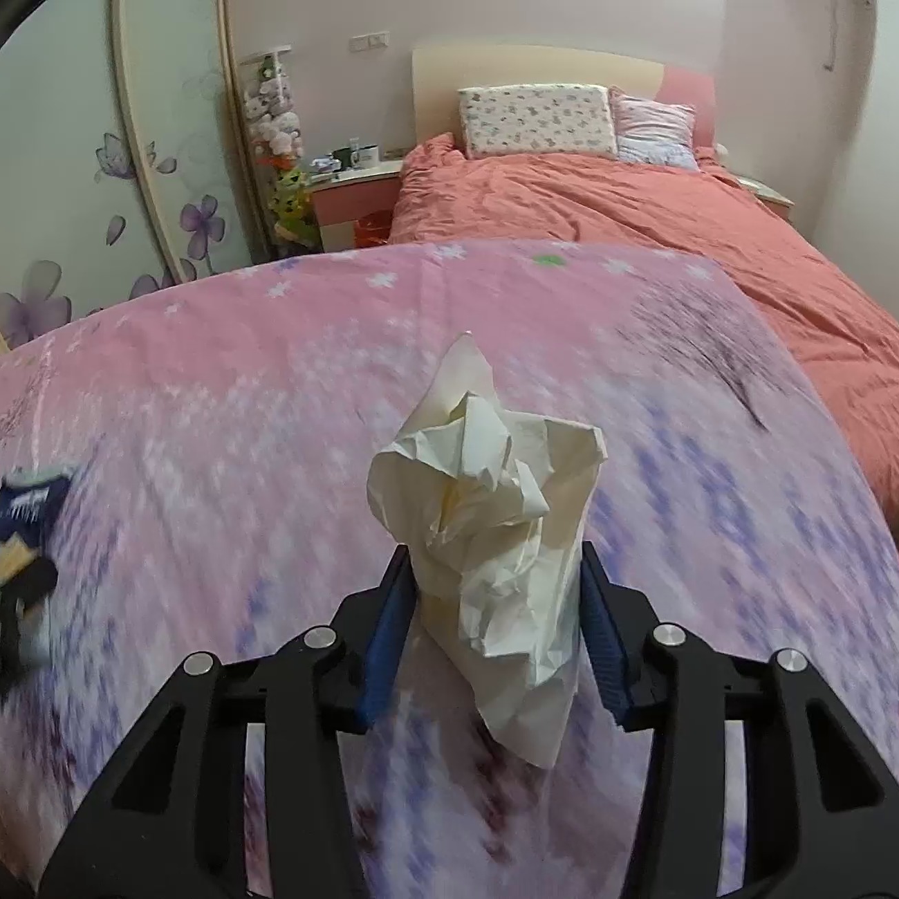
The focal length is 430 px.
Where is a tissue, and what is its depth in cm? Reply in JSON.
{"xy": [483, 488], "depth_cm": 9.2}
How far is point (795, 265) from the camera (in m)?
0.94
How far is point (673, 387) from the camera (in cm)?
19.2
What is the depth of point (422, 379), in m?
0.19
